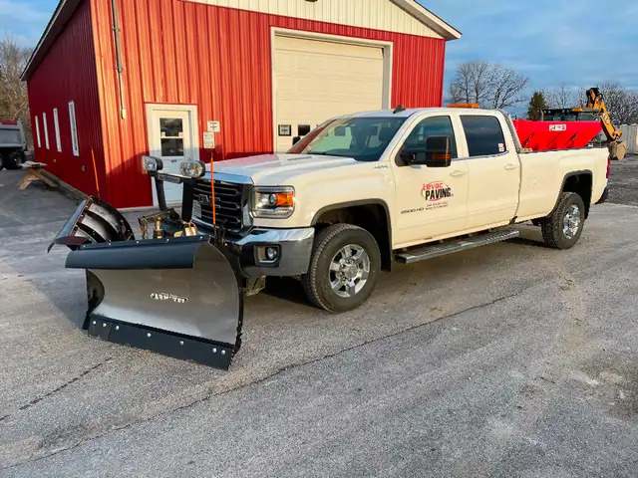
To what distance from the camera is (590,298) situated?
17.5 feet

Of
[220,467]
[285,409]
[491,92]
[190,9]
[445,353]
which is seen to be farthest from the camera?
[491,92]

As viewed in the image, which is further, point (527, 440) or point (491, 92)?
point (491, 92)

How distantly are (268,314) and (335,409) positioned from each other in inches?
71.9

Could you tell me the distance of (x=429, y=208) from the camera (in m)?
5.39

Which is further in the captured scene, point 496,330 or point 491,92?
point 491,92

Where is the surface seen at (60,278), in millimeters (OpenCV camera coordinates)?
(-3157, 481, 6176)

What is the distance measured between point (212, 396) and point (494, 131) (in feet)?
15.5

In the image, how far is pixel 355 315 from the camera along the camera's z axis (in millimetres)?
4855

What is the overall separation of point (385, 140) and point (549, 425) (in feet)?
10.4

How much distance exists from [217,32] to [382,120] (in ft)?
23.7

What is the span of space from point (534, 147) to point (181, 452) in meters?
7.46

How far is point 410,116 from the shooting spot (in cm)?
545

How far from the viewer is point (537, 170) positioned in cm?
663

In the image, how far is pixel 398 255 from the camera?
17.4 feet

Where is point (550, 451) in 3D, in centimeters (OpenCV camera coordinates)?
(128, 117, 279)

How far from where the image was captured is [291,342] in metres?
4.26

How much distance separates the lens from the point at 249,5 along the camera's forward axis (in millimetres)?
11617

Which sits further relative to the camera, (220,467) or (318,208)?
(318,208)

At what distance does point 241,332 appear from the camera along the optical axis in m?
4.15

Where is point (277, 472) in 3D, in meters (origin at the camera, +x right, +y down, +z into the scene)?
(-0.22, 1.22, 2.64)

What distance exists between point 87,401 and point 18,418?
392mm

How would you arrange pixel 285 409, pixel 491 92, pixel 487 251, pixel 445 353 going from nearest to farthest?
pixel 285 409 → pixel 445 353 → pixel 487 251 → pixel 491 92
